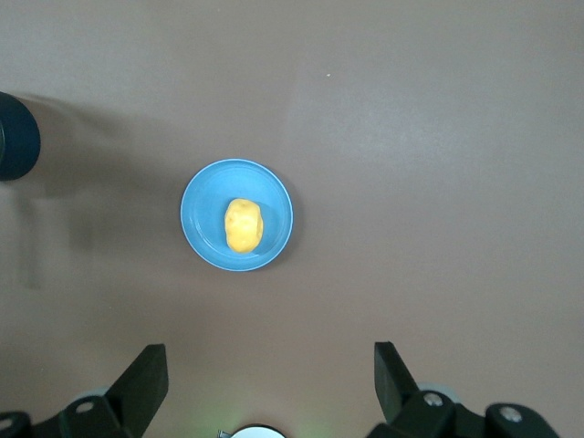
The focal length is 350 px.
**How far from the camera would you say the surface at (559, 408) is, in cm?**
About 66 centimetres

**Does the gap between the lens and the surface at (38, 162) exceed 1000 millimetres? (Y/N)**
N

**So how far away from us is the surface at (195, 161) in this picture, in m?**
About 0.63 metres

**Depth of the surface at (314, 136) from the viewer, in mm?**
About 601 millimetres

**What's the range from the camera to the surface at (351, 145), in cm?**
About 60 centimetres

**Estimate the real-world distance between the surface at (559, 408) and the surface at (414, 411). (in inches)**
About 31 inches

